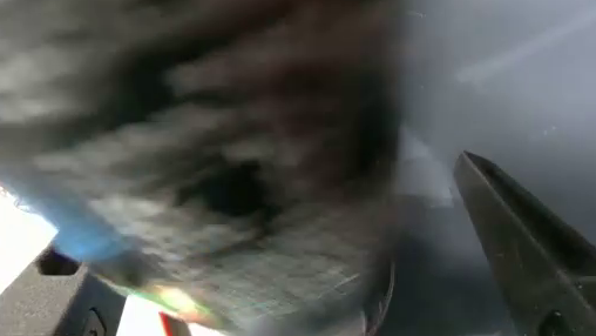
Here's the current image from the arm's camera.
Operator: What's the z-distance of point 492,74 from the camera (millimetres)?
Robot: 211 mm
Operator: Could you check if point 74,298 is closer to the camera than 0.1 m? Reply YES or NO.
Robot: YES
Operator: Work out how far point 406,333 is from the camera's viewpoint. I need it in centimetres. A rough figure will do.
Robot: 14 cm
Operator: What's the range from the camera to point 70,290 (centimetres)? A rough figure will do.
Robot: 7 cm
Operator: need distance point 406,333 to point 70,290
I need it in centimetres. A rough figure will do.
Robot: 12 cm
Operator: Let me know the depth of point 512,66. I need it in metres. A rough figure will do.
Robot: 0.21 m
